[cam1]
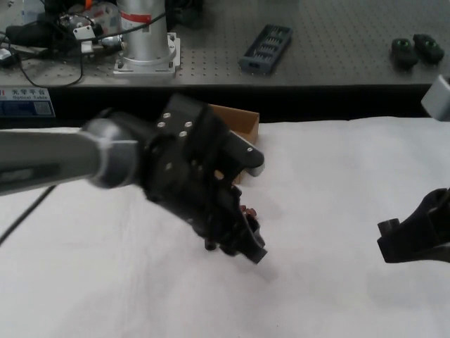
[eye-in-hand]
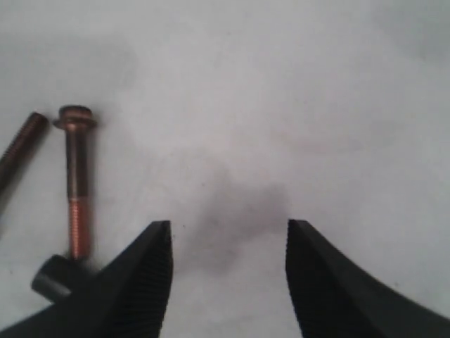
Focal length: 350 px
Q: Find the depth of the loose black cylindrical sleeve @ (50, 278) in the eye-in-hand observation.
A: Along the camera's viewing axis, the loose black cylindrical sleeve @ (50, 278) in the eye-in-hand observation is 15.2 centimeters out.
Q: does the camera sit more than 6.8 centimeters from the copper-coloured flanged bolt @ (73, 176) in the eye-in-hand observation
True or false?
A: true
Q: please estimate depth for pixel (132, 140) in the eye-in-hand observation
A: Relative to the camera, pixel (132, 140) in the eye-in-hand observation sits at a depth of 18.5 centimeters.
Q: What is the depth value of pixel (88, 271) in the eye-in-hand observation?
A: From where the picture was taken, pixel (88, 271) in the eye-in-hand observation is about 16.6 centimeters away.
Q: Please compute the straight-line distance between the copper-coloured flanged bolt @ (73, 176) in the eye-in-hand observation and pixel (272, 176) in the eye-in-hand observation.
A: The actual distance between the copper-coloured flanged bolt @ (73, 176) in the eye-in-hand observation and pixel (272, 176) in the eye-in-hand observation is close to 10.0 centimeters.
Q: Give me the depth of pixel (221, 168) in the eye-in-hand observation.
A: Along the camera's viewing axis, pixel (221, 168) in the eye-in-hand observation is 18.6 centimeters out.
